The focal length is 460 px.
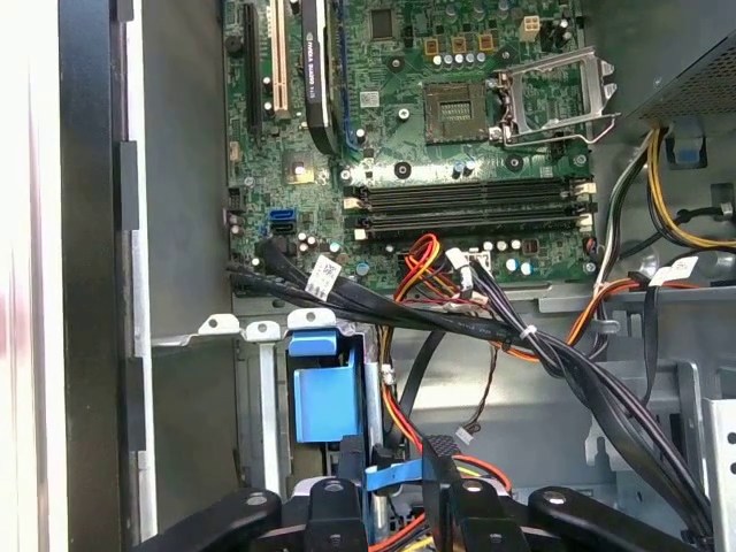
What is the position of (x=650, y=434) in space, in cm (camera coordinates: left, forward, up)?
(-12.7, 20.0, -6.8)

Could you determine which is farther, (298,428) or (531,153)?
(531,153)

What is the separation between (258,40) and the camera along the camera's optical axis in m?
0.313

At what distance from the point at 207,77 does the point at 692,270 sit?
0.292 m

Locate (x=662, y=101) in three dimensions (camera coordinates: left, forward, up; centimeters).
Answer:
(-16.5, 25.0, 9.9)

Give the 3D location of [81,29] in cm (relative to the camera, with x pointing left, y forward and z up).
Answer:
(9.9, 15.7, 8.8)

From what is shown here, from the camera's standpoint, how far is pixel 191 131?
254mm

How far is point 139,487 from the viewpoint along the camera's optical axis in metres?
0.154

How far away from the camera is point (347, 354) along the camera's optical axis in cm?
17.5

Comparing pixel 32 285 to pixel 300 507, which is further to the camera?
pixel 32 285

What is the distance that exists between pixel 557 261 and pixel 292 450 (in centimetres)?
21.7

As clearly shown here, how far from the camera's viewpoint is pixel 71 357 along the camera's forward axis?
0.151 m

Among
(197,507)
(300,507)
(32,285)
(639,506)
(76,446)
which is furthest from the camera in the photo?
(32,285)

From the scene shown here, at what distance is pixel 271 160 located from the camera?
12.30 inches

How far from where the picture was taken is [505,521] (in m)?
0.092

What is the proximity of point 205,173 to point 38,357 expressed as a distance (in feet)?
0.648

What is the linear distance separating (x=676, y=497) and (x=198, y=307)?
0.238 m

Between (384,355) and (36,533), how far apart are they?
294mm

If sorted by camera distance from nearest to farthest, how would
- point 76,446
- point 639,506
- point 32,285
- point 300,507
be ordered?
point 300,507 < point 76,446 < point 639,506 < point 32,285

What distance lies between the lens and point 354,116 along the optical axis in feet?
1.022

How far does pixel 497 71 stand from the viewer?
12.04 inches

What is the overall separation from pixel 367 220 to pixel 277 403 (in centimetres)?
15.4

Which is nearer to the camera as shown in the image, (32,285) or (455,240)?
(455,240)
